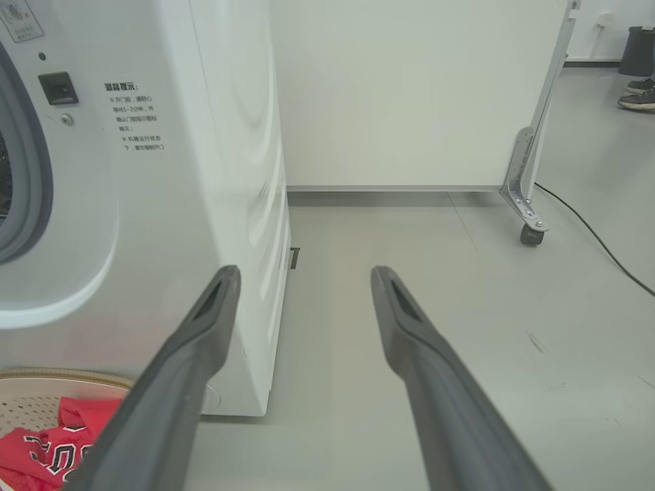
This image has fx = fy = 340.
1. How much farther than the spot at (36,80) is the spot at (306,250) from the camera?
About 24.7 inches
2. How much farther than the spot at (190,275) is the spot at (391,99) from the camera?
About 20.5 inches
3. How much farther than the spot at (277,116) is the spot at (288,151) from the camera?
About 9.0 inches
